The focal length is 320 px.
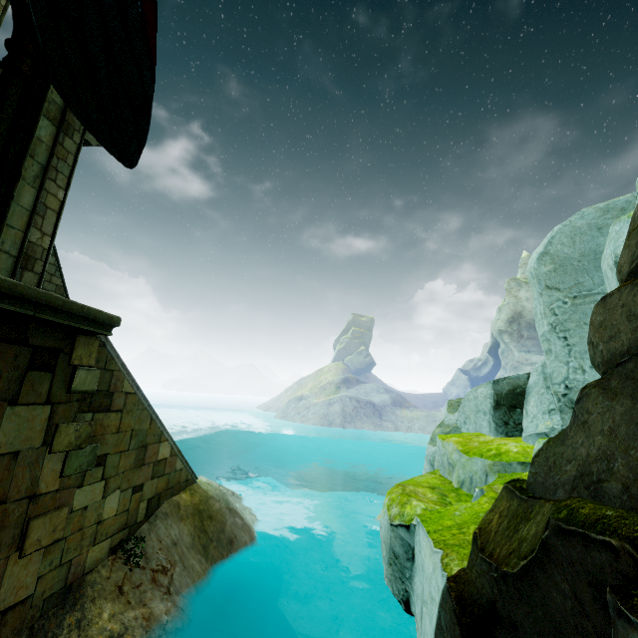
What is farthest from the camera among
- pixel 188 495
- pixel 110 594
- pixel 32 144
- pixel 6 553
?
pixel 188 495

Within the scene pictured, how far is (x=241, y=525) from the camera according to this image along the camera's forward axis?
877 centimetres

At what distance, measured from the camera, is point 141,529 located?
671 cm

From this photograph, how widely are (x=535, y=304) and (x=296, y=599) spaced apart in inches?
336

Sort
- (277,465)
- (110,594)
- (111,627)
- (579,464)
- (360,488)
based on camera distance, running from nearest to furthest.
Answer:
(579,464), (111,627), (110,594), (360,488), (277,465)

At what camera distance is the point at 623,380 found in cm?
215

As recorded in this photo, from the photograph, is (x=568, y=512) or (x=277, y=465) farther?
(x=277, y=465)

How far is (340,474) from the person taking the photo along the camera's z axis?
34.8m

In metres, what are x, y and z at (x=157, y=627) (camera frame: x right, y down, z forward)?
(-2.74, 5.21, 5.39)

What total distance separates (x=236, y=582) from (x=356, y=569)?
3.33 m

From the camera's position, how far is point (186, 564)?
6824 mm

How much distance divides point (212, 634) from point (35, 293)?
642 cm

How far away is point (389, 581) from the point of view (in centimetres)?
497

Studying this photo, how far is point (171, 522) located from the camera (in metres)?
7.30

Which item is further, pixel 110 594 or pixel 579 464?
pixel 110 594

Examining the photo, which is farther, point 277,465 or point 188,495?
point 277,465

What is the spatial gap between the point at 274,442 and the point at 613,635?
43630mm

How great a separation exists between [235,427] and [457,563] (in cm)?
6755

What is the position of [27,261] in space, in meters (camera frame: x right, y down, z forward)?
(-5.80, -1.14, 6.34)

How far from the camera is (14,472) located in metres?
4.18

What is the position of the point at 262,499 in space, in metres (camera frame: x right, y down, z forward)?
(-2.33, 7.47, 13.17)

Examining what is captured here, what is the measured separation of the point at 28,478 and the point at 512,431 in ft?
31.9

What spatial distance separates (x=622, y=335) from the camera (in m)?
2.33
